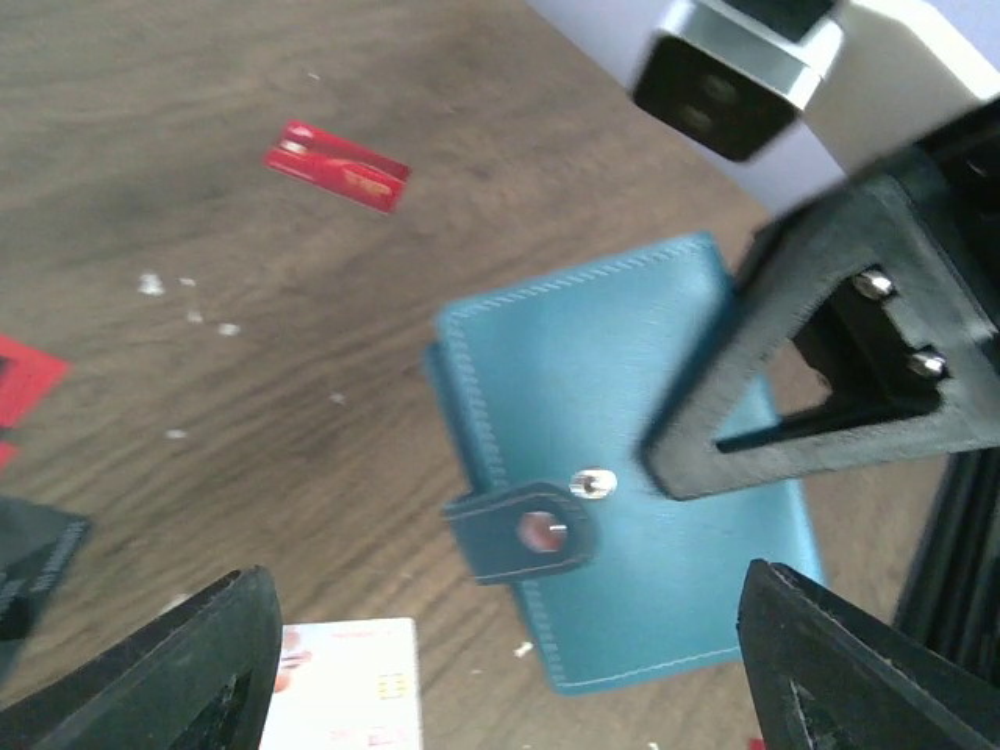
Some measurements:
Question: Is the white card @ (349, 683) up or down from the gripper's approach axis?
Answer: Down

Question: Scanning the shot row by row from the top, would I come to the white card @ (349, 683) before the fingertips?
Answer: No

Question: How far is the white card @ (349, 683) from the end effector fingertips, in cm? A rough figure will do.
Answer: 19 cm

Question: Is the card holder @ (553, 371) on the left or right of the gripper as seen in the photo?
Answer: Right

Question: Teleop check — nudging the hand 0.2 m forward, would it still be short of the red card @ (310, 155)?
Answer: Yes

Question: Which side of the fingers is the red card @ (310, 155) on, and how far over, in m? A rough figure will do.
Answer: Left by 0.13 m

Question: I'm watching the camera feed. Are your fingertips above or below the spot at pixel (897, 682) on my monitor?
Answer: Above

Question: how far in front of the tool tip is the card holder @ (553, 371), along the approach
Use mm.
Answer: 64 mm

